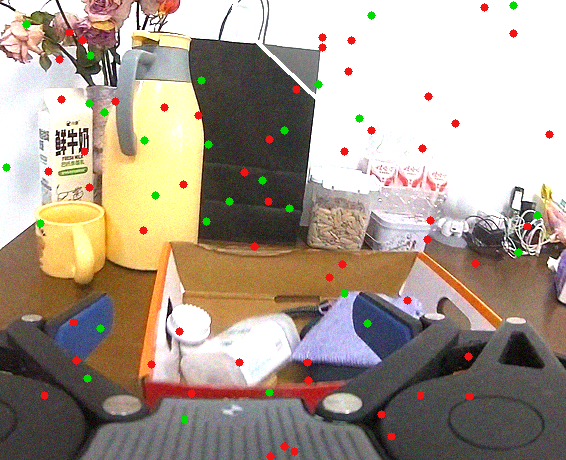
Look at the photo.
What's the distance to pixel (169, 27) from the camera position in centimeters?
60.1
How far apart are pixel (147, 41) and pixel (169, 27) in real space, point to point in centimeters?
25.0
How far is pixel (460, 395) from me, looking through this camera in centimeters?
6.2
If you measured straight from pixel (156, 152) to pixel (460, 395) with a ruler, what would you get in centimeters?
43.7
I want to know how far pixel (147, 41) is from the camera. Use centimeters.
39.9
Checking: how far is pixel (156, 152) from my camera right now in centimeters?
43.6
